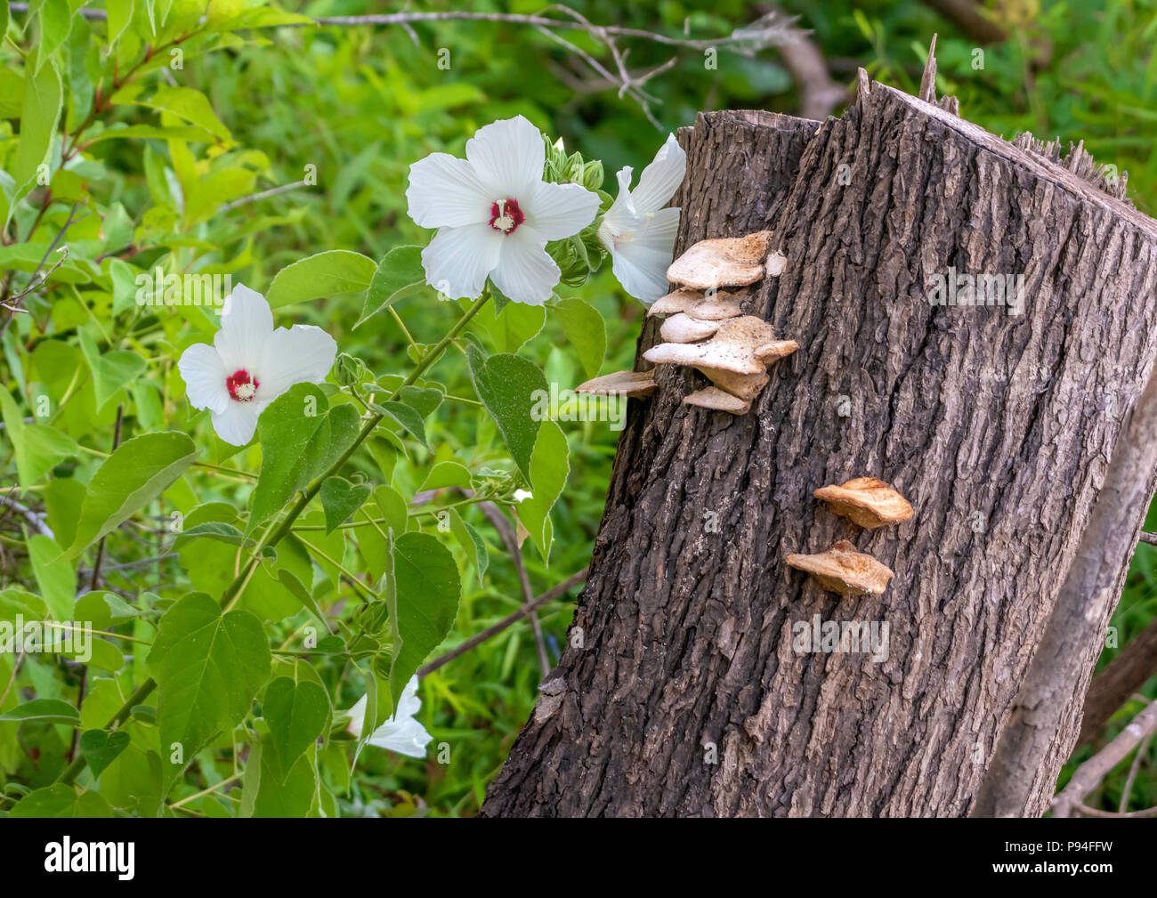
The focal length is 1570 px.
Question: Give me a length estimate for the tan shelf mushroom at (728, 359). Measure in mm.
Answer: Roughly 90 millimetres at its longest.

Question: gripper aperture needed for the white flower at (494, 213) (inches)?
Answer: 4.1 inches

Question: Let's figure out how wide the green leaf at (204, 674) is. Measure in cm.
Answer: Around 6.4 centimetres across.

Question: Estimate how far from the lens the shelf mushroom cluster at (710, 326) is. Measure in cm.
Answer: It's roughly 92.5 centimetres from the lens.

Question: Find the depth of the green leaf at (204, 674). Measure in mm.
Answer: The depth is 881 millimetres.

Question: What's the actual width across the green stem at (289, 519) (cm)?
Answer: Around 0.6 centimetres across.

